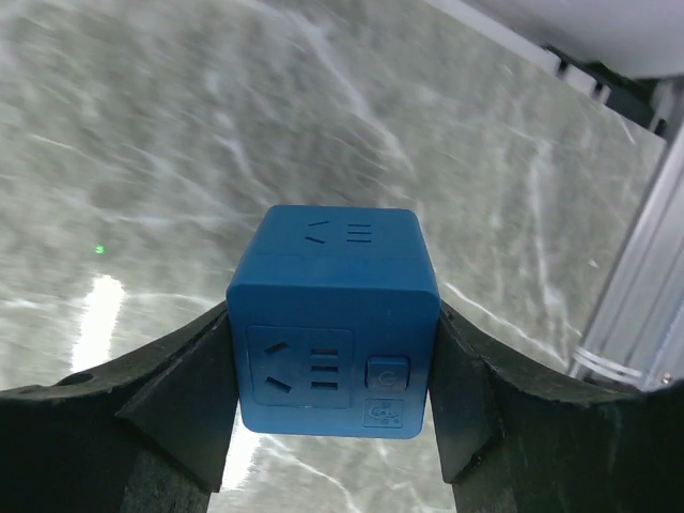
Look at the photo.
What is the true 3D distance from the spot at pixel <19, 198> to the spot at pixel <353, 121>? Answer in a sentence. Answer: The distance from the spot at pixel <19, 198> to the spot at pixel <353, 121> is 13.3 centimeters.
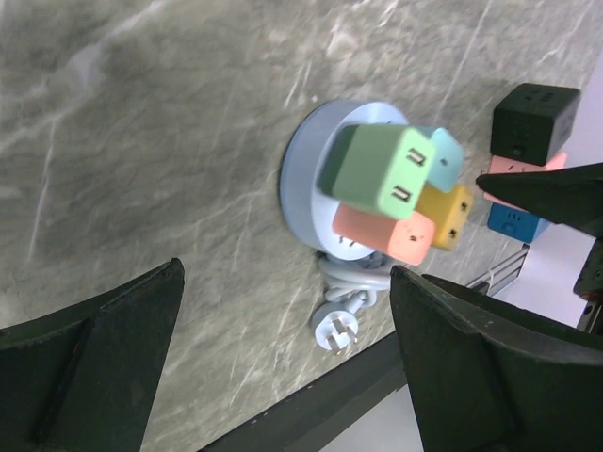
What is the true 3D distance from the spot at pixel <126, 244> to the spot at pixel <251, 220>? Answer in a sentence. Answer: The distance from the spot at pixel <126, 244> to the spot at pixel <251, 220> is 7.2 centimeters.
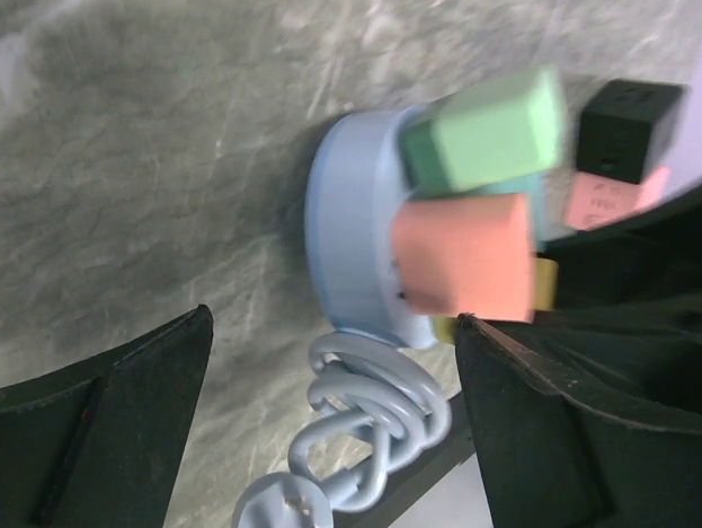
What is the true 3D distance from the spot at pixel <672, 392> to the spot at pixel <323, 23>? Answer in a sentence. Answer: The distance from the spot at pixel <672, 392> to the spot at pixel <323, 23> is 18.1 centimeters.
